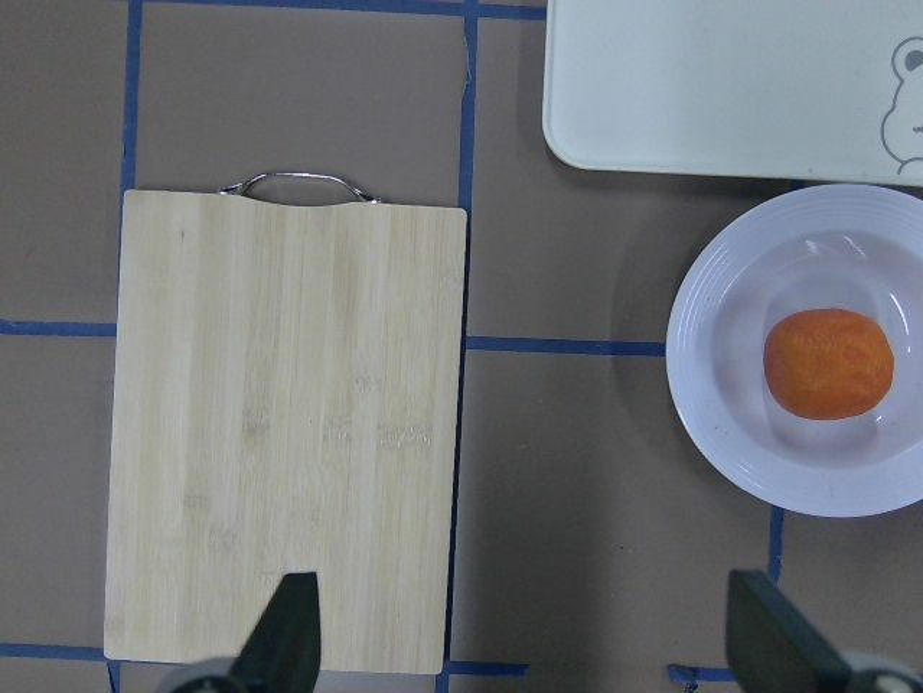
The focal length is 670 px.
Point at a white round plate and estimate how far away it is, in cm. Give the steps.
Position in the image: (825, 246)
Edges: (794, 192), (794, 510)
Size in the image = 510 - 192 = 318 px
Real size ~ 21.8 cm
Depth = focal length * real size / size in the image = 670 * 21.8 / 318 = 45.9 cm
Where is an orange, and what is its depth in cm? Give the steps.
Position in the image: (828, 360)
Edges: (829, 309), (829, 419)
Size in the image = 419 - 309 = 110 px
Real size ~ 7.4 cm
Depth = focal length * real size / size in the image = 670 * 7.4 / 110 = 45.1 cm
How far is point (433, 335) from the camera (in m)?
0.469
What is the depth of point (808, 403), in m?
0.449
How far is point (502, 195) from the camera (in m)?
0.481
